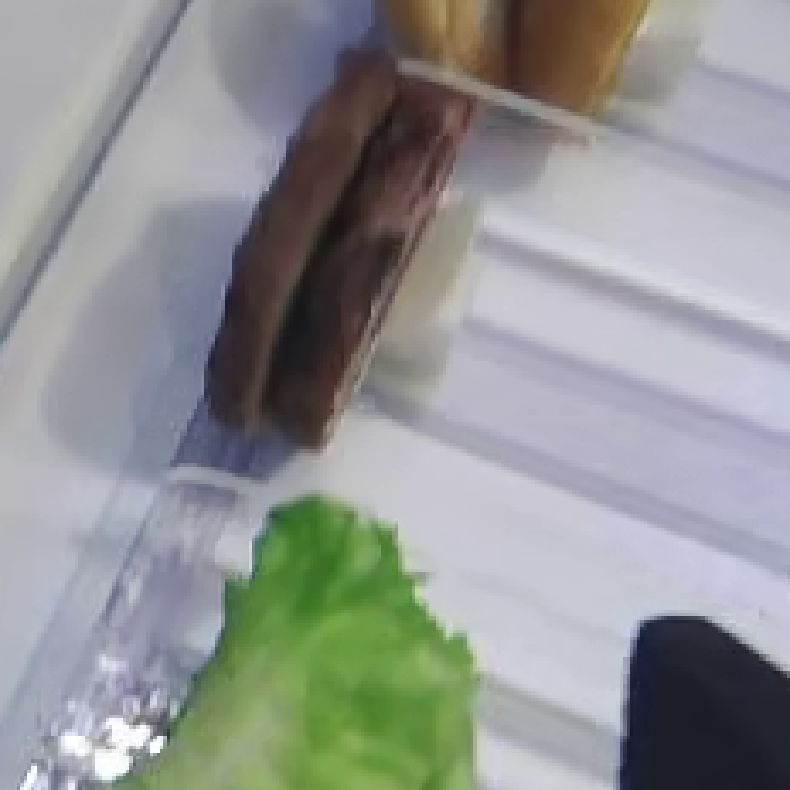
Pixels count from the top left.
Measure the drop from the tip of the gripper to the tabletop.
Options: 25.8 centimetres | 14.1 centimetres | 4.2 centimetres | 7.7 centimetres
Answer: 25.8 centimetres
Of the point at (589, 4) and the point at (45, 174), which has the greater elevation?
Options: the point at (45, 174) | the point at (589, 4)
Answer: the point at (589, 4)
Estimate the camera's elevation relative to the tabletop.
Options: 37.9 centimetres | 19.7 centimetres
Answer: 37.9 centimetres
